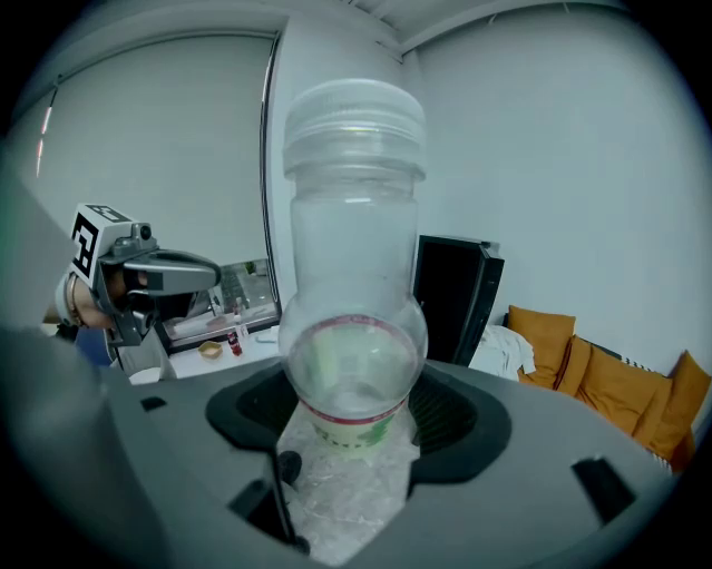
distance camera to the spot at (487, 293) = 38 centimetres.
depth to the spot at (490, 238) = 87 centimetres.
range the spot at (490, 238) to the spot at (481, 146) = 60 centimetres.
the spot at (436, 222) distance to camera = 114 centimetres.
